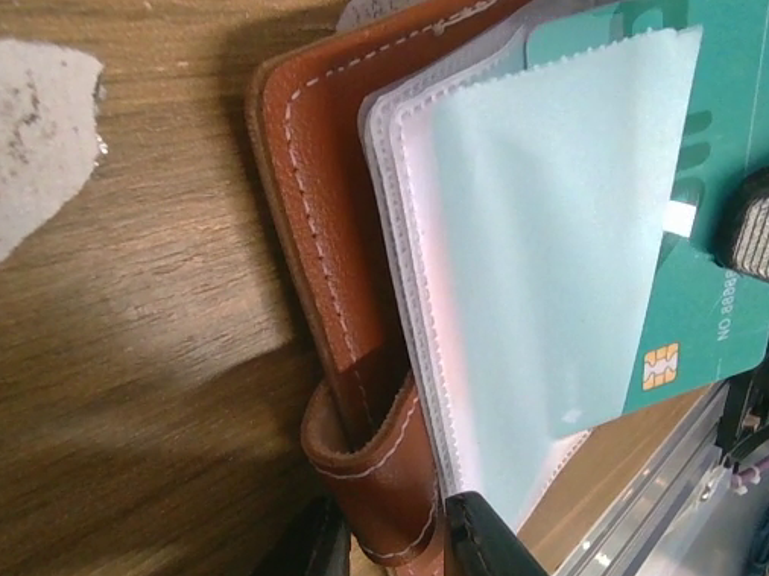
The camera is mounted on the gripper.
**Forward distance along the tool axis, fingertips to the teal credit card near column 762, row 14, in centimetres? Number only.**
3.8

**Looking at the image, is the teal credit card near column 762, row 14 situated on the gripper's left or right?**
right

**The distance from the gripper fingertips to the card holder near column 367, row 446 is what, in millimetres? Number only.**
24

